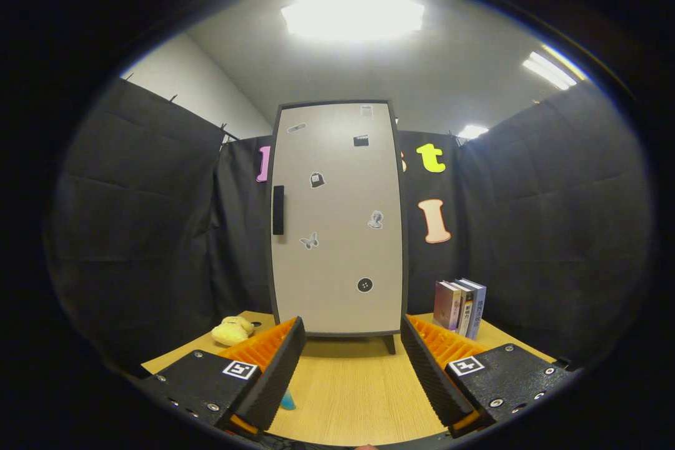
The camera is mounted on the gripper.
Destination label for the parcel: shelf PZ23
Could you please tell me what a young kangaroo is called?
A joey
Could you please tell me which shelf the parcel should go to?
Shelf PZ23
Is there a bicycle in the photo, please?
No, there isn't.
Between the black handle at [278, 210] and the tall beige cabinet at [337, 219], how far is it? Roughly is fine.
153 mm
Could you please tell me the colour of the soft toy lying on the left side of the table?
Yellow
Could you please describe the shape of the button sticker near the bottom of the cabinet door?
The button sticker is round.
